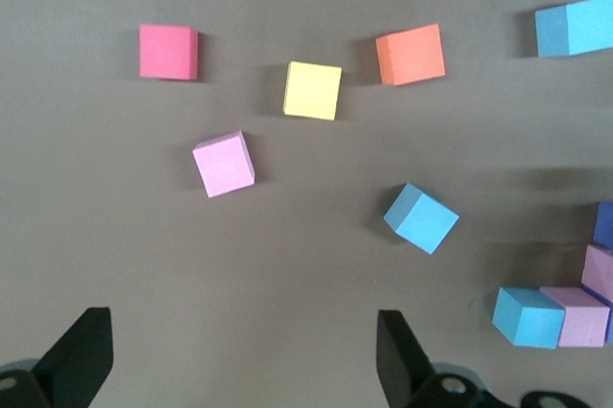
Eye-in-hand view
With the camera turned upside down around its lens axis, which side of the orange block at pixel (x=410, y=55) would the pink foam cube at pixel (x=169, y=47) be on, right or left?

right

Picture a shutter sliding up over the image from the bottom. Which gets covered first: the pink foam cube at pixel (x=169, y=47) or the pale pink block at pixel (x=223, y=159)?

the pale pink block

To shift the view from the light blue foam cube at pixel (x=420, y=219) toward the pale pink block at pixel (x=223, y=159), should the camera pan right or left?

left

Suppose the image were accidentally flipped horizontally. Would the pink foam cube at pixel (x=169, y=47) then show up to the right or left of the light blue foam cube at pixel (x=420, y=219)?

right

To drag a cursor across this photo from the pale pink block at pixel (x=223, y=159) to the orange block at pixel (x=410, y=55), which way would you move the mouse, left or right?

right

